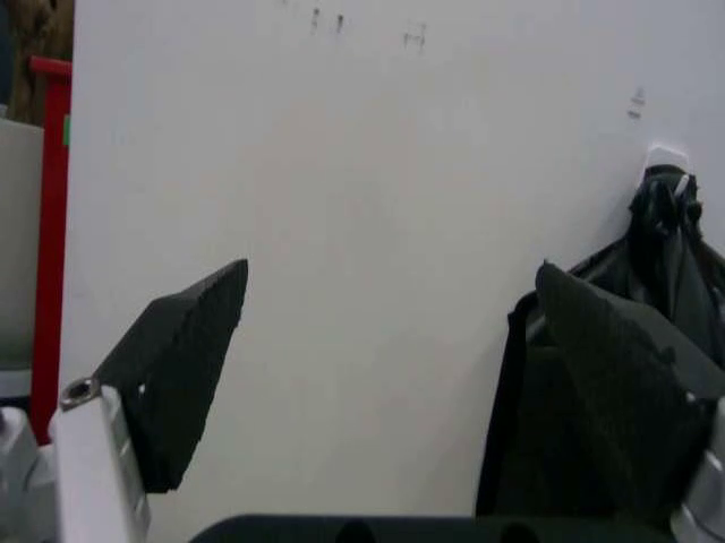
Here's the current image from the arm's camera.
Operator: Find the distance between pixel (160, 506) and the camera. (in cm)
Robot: Maybe 54.9 cm.
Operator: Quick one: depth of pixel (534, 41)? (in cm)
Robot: It's roughly 45.5 cm from the lens.
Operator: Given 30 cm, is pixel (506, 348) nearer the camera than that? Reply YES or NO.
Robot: NO
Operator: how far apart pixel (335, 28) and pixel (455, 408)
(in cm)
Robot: Best guess: 41.2 cm.
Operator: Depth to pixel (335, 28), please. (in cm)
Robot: The depth is 46.1 cm.
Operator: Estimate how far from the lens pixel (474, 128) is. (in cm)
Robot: That's 47.0 cm.
